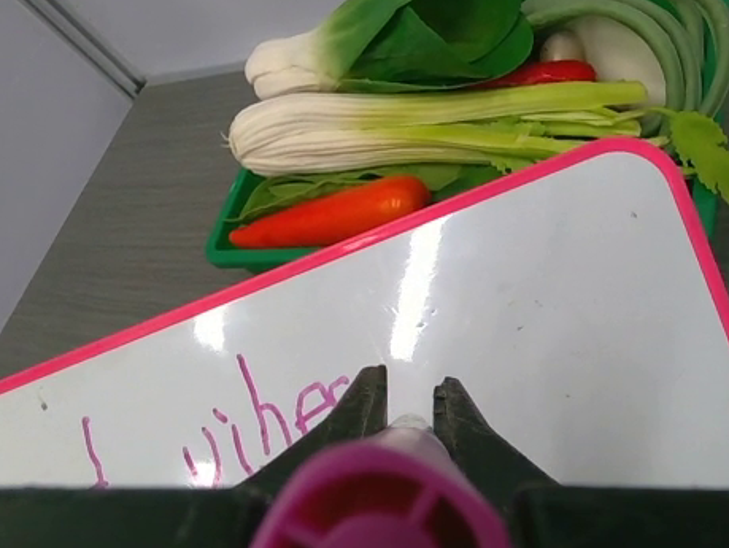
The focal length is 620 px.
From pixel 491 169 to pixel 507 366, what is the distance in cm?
21.2

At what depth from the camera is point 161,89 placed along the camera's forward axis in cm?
83.0

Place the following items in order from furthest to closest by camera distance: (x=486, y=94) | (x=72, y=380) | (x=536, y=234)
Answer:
(x=486, y=94)
(x=72, y=380)
(x=536, y=234)

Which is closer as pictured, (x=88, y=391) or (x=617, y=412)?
(x=617, y=412)

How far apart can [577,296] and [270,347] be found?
0.400 ft

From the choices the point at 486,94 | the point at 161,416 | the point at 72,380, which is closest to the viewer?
the point at 161,416

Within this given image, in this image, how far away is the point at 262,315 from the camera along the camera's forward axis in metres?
0.26

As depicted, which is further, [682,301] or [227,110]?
[227,110]

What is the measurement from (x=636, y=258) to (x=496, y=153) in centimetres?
20.2

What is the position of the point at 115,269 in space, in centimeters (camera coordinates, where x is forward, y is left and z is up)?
(67.4, 25.9, 0.4)

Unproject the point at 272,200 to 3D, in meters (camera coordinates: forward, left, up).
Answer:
(0.497, 0.071, 0.056)

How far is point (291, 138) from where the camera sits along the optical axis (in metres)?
0.45

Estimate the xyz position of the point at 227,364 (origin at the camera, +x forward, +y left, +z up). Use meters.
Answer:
(0.261, 0.056, -0.038)

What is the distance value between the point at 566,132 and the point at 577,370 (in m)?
0.21

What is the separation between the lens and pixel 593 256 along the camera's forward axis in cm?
21.0

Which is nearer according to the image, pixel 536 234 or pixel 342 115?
pixel 536 234

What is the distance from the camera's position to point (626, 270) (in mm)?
205

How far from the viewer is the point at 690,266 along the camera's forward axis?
0.649ft

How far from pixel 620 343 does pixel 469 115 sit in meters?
0.23

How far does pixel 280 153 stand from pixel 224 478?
26.5cm

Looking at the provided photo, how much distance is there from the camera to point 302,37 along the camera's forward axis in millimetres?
477

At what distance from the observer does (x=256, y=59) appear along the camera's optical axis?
505mm

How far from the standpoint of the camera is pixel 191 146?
72.2cm
